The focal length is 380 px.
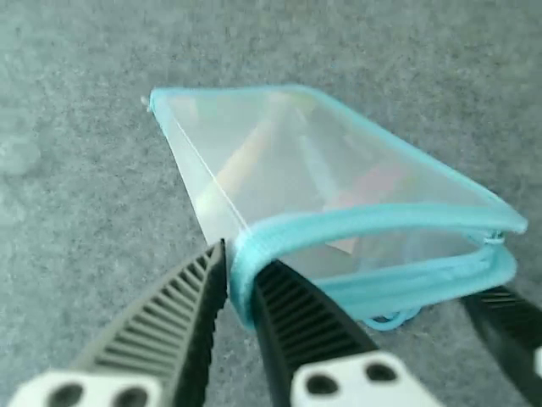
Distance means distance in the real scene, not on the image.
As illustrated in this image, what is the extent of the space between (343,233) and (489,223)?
0.061m

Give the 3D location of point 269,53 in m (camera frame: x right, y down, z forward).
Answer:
(0.003, -0.099, 0.259)

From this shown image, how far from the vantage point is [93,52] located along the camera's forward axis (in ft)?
0.827

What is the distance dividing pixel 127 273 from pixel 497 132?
0.260 m

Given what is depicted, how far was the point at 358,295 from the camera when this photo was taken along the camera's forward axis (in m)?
0.121

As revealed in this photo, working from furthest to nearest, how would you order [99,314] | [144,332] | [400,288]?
1. [99,314]
2. [400,288]
3. [144,332]

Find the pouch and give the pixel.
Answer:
(322,170)

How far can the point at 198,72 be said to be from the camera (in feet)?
0.832

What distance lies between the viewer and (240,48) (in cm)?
25.8

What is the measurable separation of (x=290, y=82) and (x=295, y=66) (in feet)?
0.039

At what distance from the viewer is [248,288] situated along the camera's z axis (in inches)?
4.31

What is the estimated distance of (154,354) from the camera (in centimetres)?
8.2

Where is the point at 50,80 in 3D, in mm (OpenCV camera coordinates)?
(-137, -78, 247)

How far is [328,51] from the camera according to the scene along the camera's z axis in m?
0.262

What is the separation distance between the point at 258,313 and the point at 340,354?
27mm

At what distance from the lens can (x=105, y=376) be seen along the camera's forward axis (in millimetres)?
73

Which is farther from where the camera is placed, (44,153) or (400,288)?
(44,153)

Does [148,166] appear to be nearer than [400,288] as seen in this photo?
No
